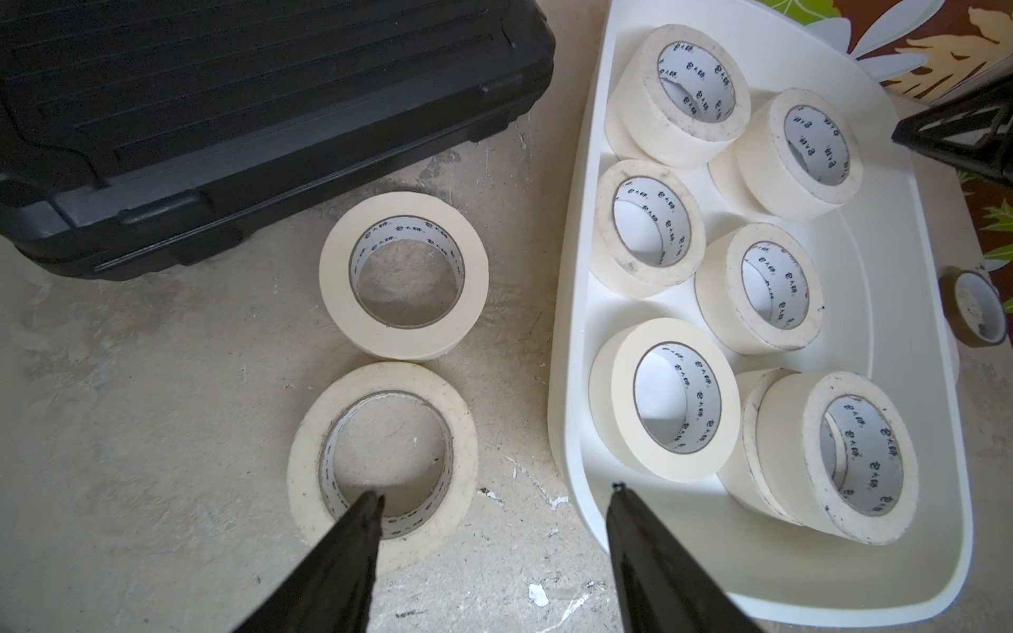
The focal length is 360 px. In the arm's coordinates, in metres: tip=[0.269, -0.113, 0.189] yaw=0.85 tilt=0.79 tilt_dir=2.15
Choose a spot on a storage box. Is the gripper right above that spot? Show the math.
Storage box: pixel (570, 351)
Where the gripper would land: (444, 458)
Offset right in the image ≈ 0.063 m
Offset up in the image ≈ 0.058 m
Image right, in the arm's axes = (cos(yaw), sin(yaw)) = (cos(0.85), sin(0.85)) = (0.660, 0.751)
Image up, in the arm's axes = (-sin(yaw), cos(yaw)) = (-0.751, 0.660)
Move = offset right × image right + offset up × image up = 0.063 × (0.660, 0.751) + 0.058 × (-0.751, 0.660) = (-0.002, 0.086) m
New position = tip + move = (0.269, -0.113) + (-0.002, 0.086) = (0.267, -0.027) m
Length of the move = √((-0.002)² + 0.086²) = 0.086 m
Lined up (within 0.02 m)? 0.086 ≥ 0.02, so no
